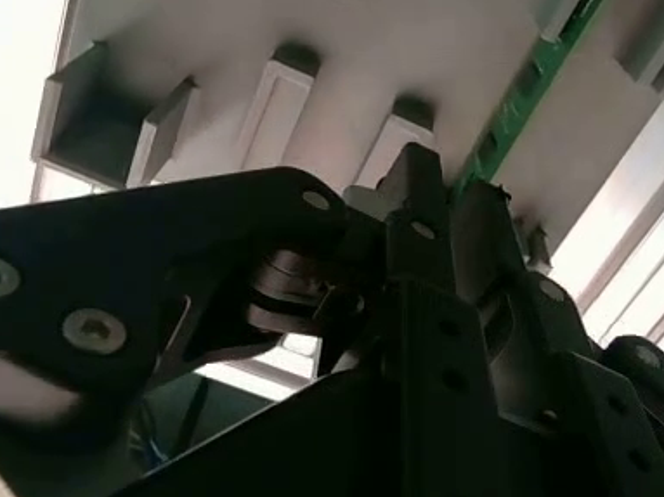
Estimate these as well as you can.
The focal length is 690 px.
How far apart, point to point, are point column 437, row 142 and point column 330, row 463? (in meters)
0.203
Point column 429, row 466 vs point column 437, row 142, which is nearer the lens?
point column 429, row 466
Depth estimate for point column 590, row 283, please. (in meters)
0.299
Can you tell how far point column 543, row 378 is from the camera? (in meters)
0.100
